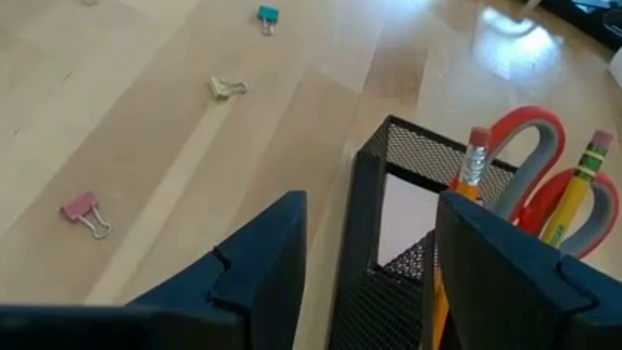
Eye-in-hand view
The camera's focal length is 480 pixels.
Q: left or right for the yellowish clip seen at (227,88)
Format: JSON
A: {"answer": "left"}
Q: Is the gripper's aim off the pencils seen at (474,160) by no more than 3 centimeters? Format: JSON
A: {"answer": false}
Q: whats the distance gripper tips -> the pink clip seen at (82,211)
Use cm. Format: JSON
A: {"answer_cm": 19.0}
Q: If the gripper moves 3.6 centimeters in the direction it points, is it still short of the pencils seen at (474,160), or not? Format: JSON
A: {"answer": true}
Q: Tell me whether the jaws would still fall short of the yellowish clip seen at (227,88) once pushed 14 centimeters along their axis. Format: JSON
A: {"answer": true}
